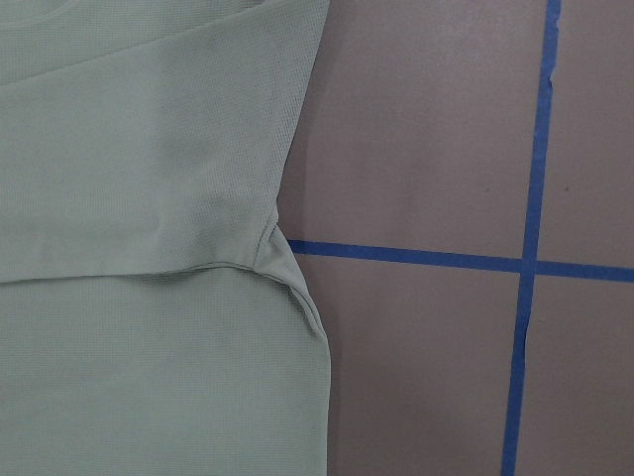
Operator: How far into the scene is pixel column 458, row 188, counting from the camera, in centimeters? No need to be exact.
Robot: approximately 33 cm
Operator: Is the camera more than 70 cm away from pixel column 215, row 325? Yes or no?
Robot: no
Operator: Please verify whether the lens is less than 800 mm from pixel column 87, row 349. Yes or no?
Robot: yes
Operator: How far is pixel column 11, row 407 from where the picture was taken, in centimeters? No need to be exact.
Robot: approximately 35 cm
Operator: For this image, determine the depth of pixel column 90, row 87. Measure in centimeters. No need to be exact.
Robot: approximately 35 cm
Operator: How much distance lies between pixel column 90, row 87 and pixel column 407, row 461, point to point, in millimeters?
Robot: approximately 366 mm
